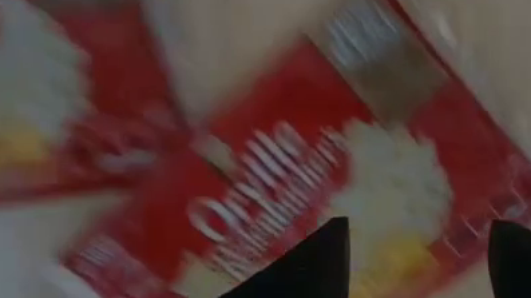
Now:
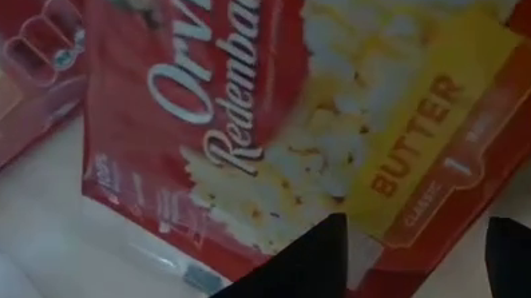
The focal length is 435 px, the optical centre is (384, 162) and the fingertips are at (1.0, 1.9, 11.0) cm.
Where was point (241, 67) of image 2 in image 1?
[271, 221]
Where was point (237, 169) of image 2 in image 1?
[228, 275]
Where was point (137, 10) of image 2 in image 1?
[216, 167]
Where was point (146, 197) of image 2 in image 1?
[126, 278]
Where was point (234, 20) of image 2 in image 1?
[282, 197]
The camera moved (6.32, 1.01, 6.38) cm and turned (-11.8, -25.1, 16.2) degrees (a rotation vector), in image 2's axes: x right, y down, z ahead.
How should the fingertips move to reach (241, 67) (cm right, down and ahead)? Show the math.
Same point in image 1: (271, 221)
Lens distortion: small
Corrected for the turn = (271, 221) rotated by (11.8, 25.1, -16.2) degrees = (471, 132)
Parallax in x = 471 - 241 = 230 px
Pixels from centre = 471 - 384 = 87 px
Depth = (focal length * move right - pixels from centre * move ahead) / parallax = (435 * 6.32 - 87 * 6.38) / 230 = (2749.2 - 555.06) / 230 = 2194.14 / 230 = 9.5 cm
Right of the camera = (x - centre x) * depth / focal length = (241 - 384) * 9.5 / 435 = -3.1 cm
Down from the camera = (y - centre y) * depth / focal length = (67 - 162) * 9.5 / 435 = -2.1 cm
Offset = (right, down, depth) - fingertips = (-3.1, -2.1, 9.5) - (1.0, 1.9, 11.0) = (-4.1, -4.0, -1.5) cm
If I closed now, would that point be between the fingertips? no
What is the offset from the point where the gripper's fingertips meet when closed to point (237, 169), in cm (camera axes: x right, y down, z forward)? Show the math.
Same point in image 1: (228, 275)
Lens distortion: small
Corrected for the turn = (228, 275) rotated by (11.8, 25.1, -16.2) degrees = (447, 190)
Parallax in x = 447 - 237 = 210 px
Pixels from centre = 447 - 384 = 63 px
Depth = (focal length * move right - pixels from centre * move ahead) / parallax = (435 * 6.32 - 63 * 6.38) / 210 = (2749.2 - 401.94) / 210 = 2347.26 / 210 = 11.2 cm
Right of the camera = (x - centre x) * depth / focal length = (237 - 384) * 11.2 / 435 = -3.8 cm
Down from the camera = (y - centre y) * depth / focal length = (169 - 162) * 11.2 / 435 = 0.2 cm
Offset = (right, down, depth) - fingertips = (-3.8, 0.2, 11.2) - (1.0, 1.9, 11.0) = (-4.8, -1.7, 0.2) cm
If I closed now, would that point be between the fingertips? maybe
